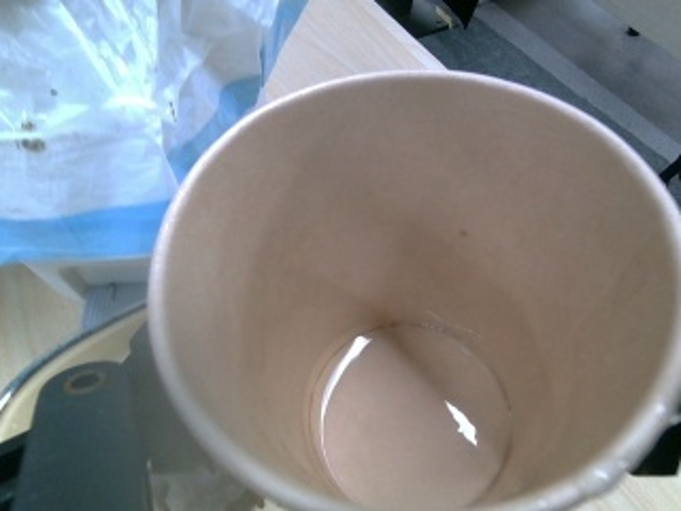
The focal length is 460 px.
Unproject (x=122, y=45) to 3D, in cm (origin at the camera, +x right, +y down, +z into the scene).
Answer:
(-6.3, -6.0, 13.4)

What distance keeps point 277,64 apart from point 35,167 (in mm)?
383

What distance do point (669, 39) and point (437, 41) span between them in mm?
717

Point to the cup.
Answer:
[424, 245]

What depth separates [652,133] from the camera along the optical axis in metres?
1.478

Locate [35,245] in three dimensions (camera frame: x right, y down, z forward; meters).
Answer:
(-0.111, -0.003, 0.171)

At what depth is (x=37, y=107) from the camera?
0.142 meters

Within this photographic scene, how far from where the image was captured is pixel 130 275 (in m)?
0.304

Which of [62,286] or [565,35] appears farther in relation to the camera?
[565,35]

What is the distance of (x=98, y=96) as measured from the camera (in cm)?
13.6

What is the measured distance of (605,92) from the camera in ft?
5.171

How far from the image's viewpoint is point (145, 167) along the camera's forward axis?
146 mm

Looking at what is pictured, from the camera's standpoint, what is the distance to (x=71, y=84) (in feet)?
0.452

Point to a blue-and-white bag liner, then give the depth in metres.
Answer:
(39, 118), 0.142 metres

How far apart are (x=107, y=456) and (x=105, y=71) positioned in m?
0.118

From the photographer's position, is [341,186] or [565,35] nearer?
[341,186]

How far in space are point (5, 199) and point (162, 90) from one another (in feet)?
0.231

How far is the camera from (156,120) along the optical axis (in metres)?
0.138
